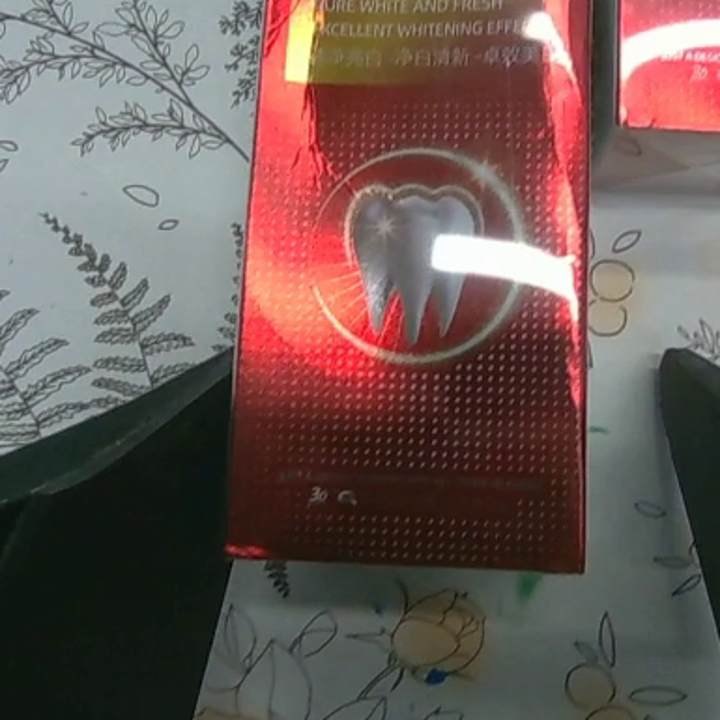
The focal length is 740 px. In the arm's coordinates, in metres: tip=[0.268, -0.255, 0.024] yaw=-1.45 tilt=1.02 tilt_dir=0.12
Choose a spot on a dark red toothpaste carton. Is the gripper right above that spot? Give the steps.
Dark red toothpaste carton: at (419, 197)
Spot straight below the gripper: (462, 366)
Gap right in the image: about -0.008 m
Gap up in the image: about 0.026 m
Image right, in the arm's axes = (cos(yaw), sin(yaw)) = (cos(-1.45), sin(-1.45)) = (0.121, -0.993)
Image up, in the arm's axes = (-sin(yaw), cos(yaw)) = (0.993, 0.121)
Move = gap right * image right + gap up * image up = -0.008 * (0.121, -0.993) + 0.026 * (0.993, 0.121) = (0.025, 0.011) m
Goal = tip + move = (0.268, -0.255) + (0.025, 0.011) = (0.293, -0.244) m
Distance to move = sqrt(0.025^2 + 0.011^2) = 0.027 m
Lined up (within 0.02 m)? 0.027 >= 0.02, so no
